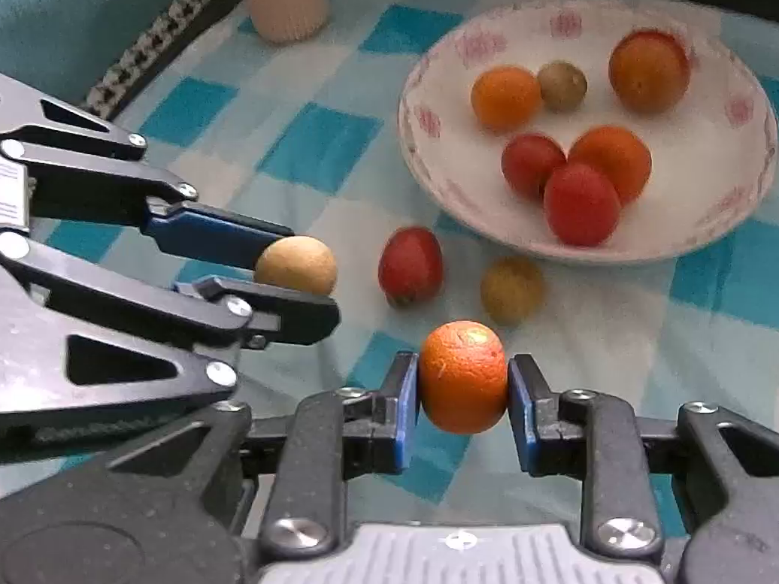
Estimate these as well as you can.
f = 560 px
- Which side of the photo is the yellowish longan on, right or left?
= right
- Reading the picture upward from its lower edge, which comes last, the small orange seen at (462, 377) or the red tomato seen at (409, 265)?
= the red tomato
